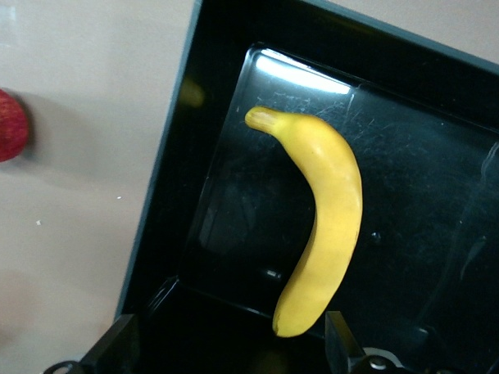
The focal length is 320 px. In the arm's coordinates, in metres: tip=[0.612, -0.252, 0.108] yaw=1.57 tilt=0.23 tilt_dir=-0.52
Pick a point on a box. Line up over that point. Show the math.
Box: at (449, 204)
Where the gripper would land: (257, 233)
Offset right in the picture ≈ 0.154 m
Offset up in the picture ≈ 0.029 m
Picture right, in the arm's axes = (cos(yaw), sin(yaw)) = (cos(1.57), sin(1.57)) = (0.001, 1.000)
Picture up, in the arm's axes = (-sin(yaw), cos(yaw)) = (-1.000, 0.001)
Move = offset right * picture right + offset up * picture up = 0.154 * (0.001, 1.000) + 0.029 * (-1.000, 0.001) = (-0.029, 0.154) m
Target = tip + move = (0.612, -0.252) + (-0.029, 0.154) = (0.583, -0.098) m
Distance to move = sqrt((-0.029)^2 + 0.154^2) = 0.157 m
Already lined up (within 0.02 m)? 0.157 >= 0.02, so no
